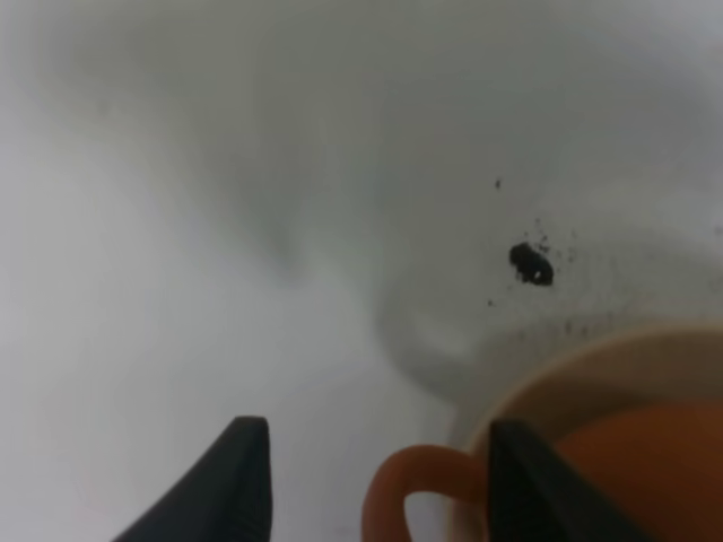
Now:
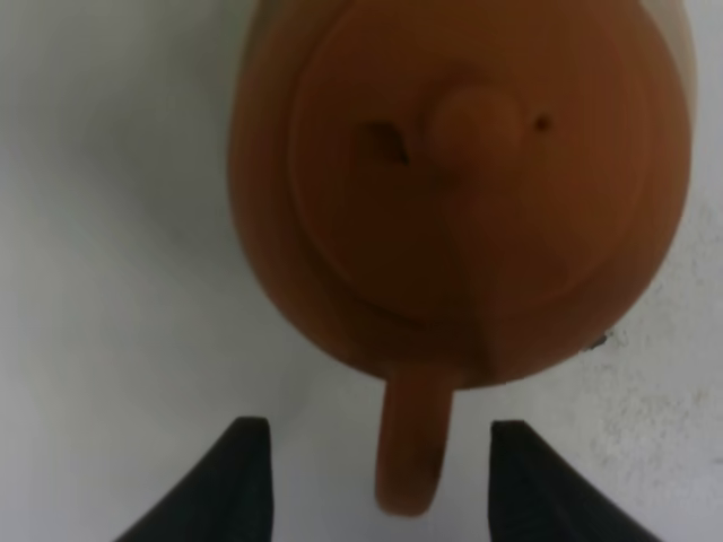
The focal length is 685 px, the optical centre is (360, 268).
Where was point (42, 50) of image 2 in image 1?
[264, 364]
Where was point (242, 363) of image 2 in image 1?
out of view
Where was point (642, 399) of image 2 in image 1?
out of view
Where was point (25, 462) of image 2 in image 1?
out of view
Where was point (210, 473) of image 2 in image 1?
on the gripper
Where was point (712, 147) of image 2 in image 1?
out of view
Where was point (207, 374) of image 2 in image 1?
out of view
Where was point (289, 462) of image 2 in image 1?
out of view
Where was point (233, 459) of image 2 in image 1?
on the gripper
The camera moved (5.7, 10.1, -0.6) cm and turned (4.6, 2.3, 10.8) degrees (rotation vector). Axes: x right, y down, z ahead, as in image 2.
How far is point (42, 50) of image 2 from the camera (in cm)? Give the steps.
Match in image 1: (264, 364)
Lens distortion: small
Without the rotation = (264, 364) rotated by (-4.6, -2.3, -10.8) degrees = (260, 441)
Parallax in y = 441 - 50 = 391 px
Pixels from centre = 441 - 268 = 173 px
Depth = (focal length * move down - pixels from centre * move ahead) / parallax = (685 * 10.1 - 173 * (-0.6)) / 391 = (6918.5 - (-103.8)) / 391 = 7022.3 / 391 = 18.0 cm
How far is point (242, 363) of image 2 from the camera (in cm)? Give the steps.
Match in image 1: out of view, so can't triangulate
Depth ≈ 19.3 cm
